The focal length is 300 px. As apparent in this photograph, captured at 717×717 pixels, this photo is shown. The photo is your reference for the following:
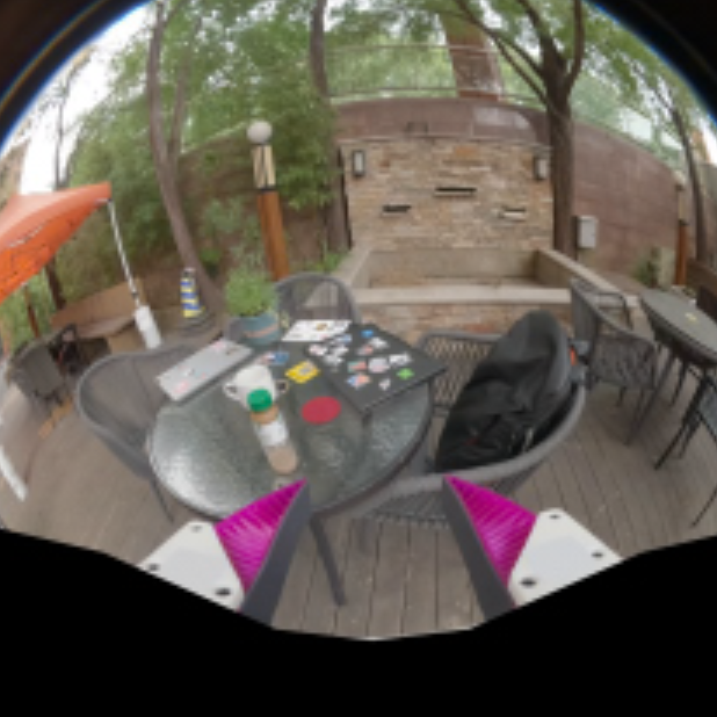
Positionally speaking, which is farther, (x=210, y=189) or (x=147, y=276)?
(x=147, y=276)

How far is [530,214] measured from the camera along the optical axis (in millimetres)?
2944

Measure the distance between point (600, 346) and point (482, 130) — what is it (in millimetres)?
3053

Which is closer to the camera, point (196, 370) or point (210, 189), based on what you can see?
point (196, 370)

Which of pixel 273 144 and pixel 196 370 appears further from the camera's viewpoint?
pixel 273 144

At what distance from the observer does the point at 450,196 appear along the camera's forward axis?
9.968 ft

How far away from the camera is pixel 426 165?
2881 millimetres

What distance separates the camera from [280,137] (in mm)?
2400

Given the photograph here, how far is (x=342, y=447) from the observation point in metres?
0.58

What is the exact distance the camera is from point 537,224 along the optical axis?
299.6 cm

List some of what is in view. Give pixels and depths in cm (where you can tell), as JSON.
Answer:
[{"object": "round glass patio table", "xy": [200, 436]}, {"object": "black bag", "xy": [506, 388], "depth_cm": 64.6}, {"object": "red cap", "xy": [321, 412], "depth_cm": 68.2}, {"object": "stone wall", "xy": [454, 193], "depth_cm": 300.5}, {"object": "orange umbrella", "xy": [33, 238]}]

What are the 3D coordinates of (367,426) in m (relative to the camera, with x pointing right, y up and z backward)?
(0.018, -0.141, -0.626)

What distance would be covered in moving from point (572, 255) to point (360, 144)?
3042mm

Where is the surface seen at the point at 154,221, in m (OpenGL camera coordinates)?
(-2.695, 1.805, -2.989)

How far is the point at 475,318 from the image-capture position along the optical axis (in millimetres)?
1987

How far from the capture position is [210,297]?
3.48 metres

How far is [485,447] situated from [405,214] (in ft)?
10.65

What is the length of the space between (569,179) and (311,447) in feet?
12.99
